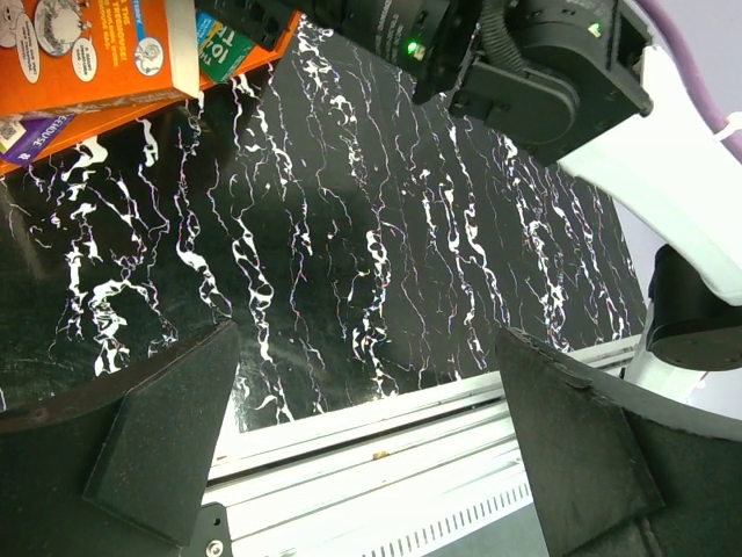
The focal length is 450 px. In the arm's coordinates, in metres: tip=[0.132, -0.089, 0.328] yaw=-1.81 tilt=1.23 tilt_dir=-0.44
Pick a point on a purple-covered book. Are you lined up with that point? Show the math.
Purple-covered book: pixel (24, 138)
Going straight down, the gripper lands at: (199, 396)
Offset right in the picture ≈ -0.168 m
Offset up in the picture ≈ 0.195 m
Picture right, in the arm's axes = (cos(yaw), sin(yaw)) = (cos(-1.81), sin(-1.81)) = (-0.237, -0.972)
Picture up, in the arm's axes = (-sin(yaw), cos(yaw)) = (0.972, -0.237)
Move = offset right · picture right + offset up · picture up = -0.168 · (-0.237, -0.972) + 0.195 · (0.972, -0.237) = (0.229, 0.117) m
Target = tip + move = (0.132, -0.089) + (0.229, 0.117) = (0.361, 0.028) m
Length of the move = √(0.229² + 0.117²) = 0.257 m
Lined up (within 0.02 m)? 0.257 ≥ 0.02, so no
